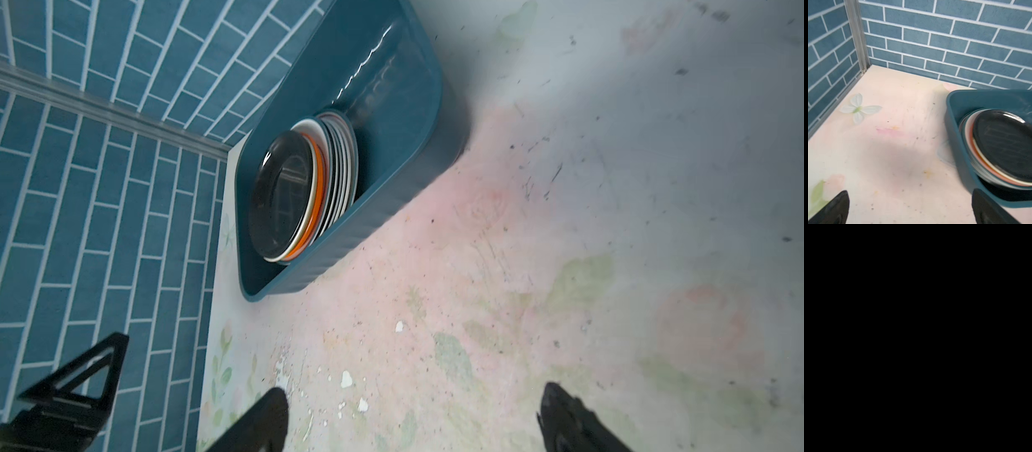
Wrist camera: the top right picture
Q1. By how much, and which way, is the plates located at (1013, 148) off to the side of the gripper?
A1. 21.9 centimetres right

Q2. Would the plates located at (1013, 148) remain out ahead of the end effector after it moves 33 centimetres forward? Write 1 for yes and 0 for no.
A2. 0

